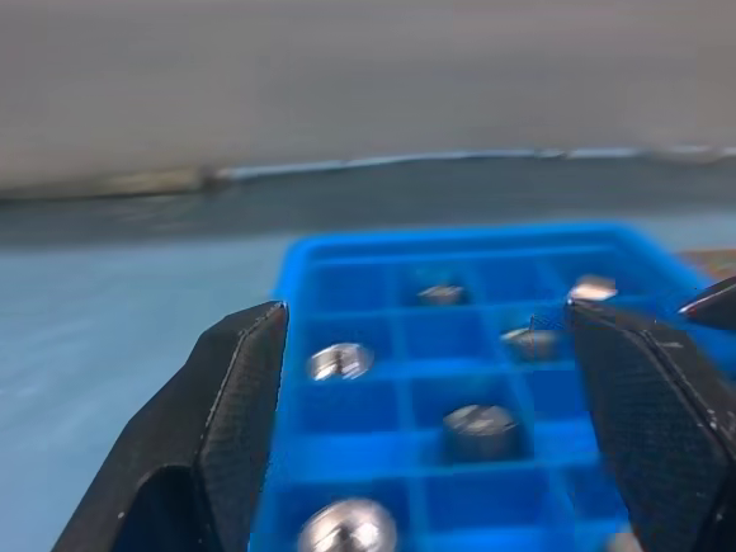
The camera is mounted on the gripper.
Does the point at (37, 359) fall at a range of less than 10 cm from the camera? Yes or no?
no

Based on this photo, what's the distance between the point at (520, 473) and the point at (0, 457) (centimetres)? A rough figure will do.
The straight-line distance between the point at (520, 473) and the point at (0, 457) is 26 cm.

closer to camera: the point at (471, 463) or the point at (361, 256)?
Between the point at (471, 463) and the point at (361, 256), the one more in the foreground is the point at (471, 463).

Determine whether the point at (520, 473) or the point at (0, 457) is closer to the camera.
Comparing how far the point at (520, 473) and the point at (0, 457) are from the camera, the nearer is the point at (520, 473).

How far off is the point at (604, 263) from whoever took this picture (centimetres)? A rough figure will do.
The point at (604, 263) lies at roughly 32 cm from the camera.

